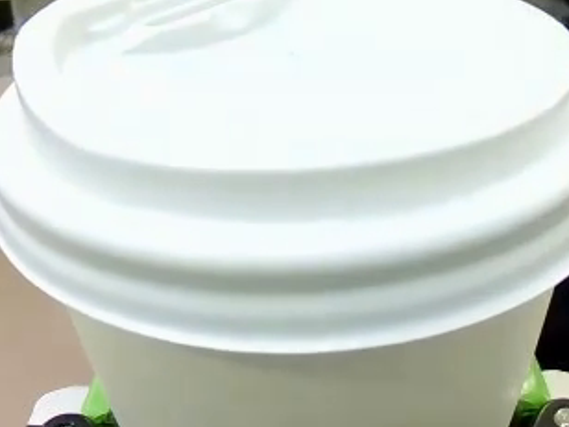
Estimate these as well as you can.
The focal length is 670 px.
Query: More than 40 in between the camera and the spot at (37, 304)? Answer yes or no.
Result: No
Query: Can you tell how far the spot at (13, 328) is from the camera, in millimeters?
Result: About 424 mm
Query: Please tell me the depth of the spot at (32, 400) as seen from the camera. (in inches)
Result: About 14.5 in
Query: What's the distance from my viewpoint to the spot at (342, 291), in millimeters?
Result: About 62 mm
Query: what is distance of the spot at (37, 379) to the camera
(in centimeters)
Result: About 38.3 cm
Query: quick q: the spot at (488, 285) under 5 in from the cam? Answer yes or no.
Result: Yes
